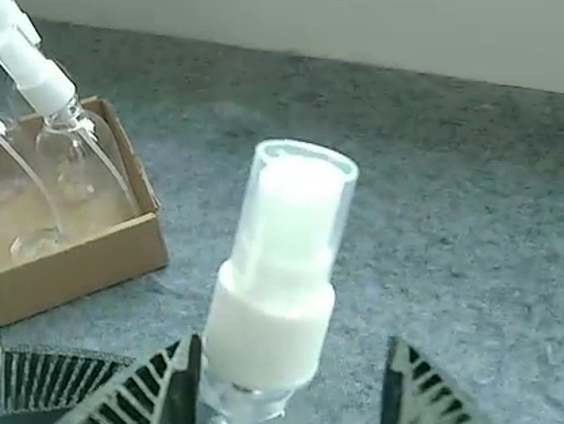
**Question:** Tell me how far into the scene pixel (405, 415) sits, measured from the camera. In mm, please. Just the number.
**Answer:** 106

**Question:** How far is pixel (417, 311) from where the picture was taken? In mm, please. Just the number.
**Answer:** 326

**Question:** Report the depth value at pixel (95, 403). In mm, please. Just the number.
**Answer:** 98

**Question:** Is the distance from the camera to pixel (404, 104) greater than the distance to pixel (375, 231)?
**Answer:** Yep

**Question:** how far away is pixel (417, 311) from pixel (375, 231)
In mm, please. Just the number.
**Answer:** 64

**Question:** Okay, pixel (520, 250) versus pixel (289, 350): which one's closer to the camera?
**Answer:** pixel (289, 350)

